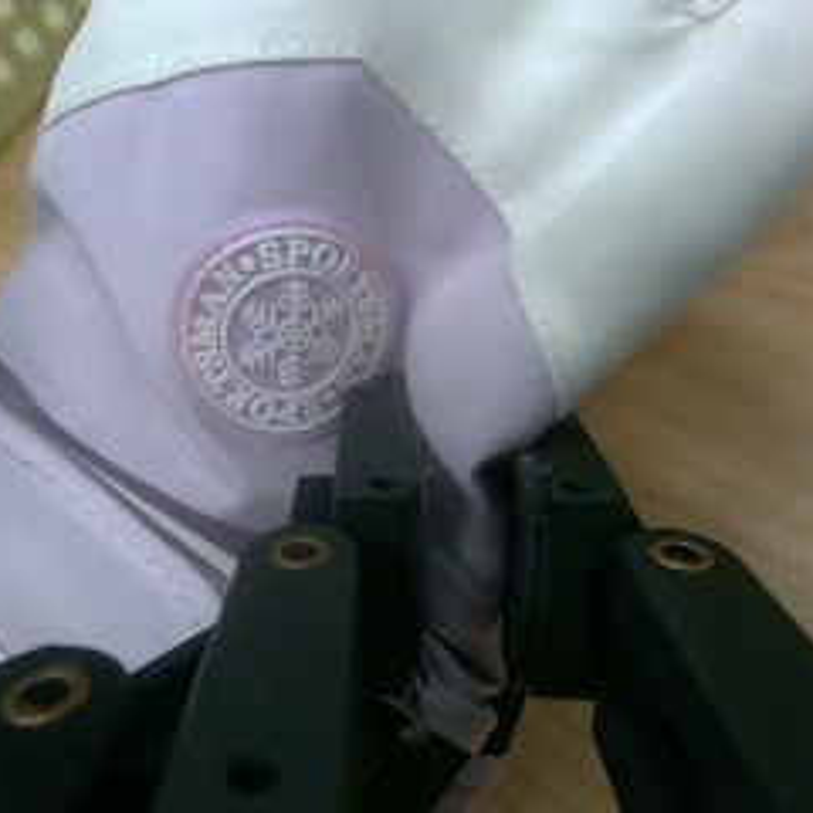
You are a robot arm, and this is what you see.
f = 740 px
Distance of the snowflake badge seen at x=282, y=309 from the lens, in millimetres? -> Around 84 mm.
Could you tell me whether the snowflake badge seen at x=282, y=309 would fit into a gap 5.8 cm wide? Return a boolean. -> True
